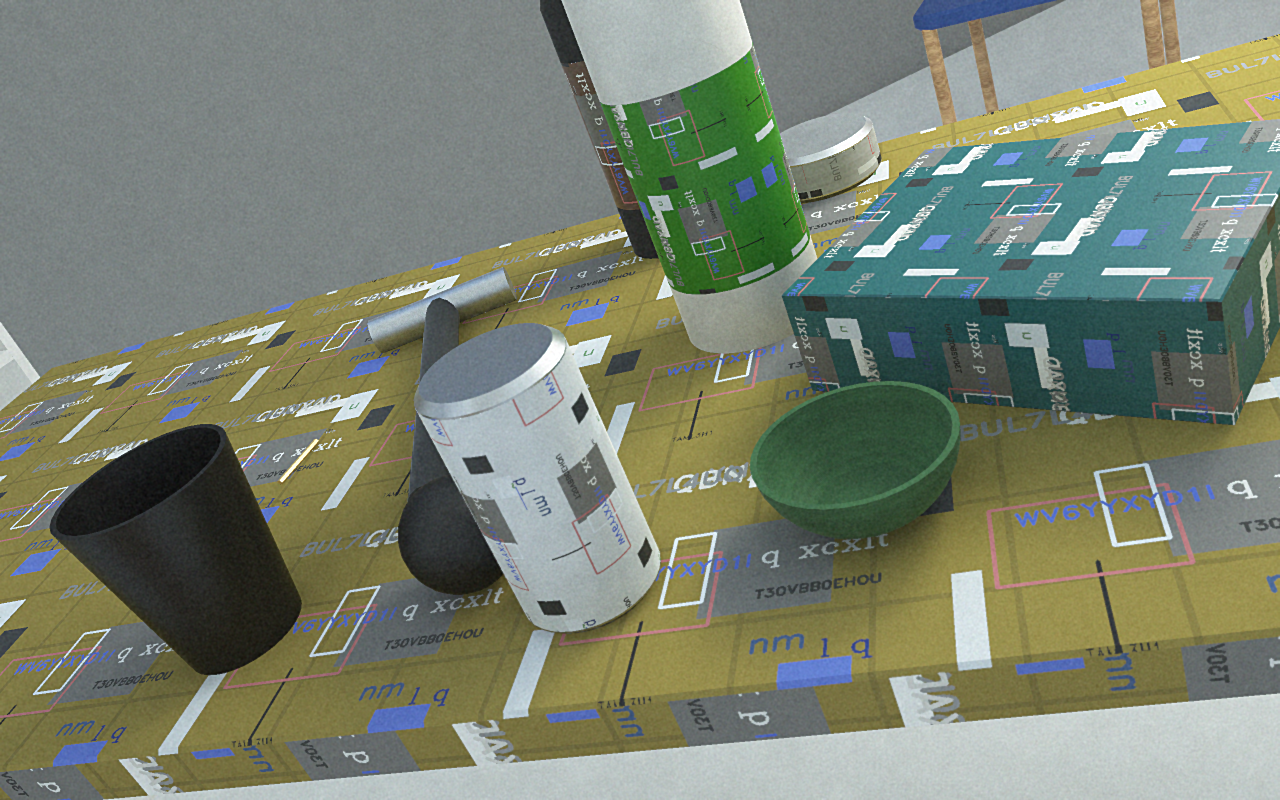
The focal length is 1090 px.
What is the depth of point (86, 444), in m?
0.894
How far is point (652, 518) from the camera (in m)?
0.523
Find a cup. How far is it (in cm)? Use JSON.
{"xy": [185, 548], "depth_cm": 49.9}
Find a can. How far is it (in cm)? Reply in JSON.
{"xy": [831, 154], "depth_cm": 76.2}
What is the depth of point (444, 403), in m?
0.417
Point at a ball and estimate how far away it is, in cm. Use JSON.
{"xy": [445, 541], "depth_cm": 48.9}
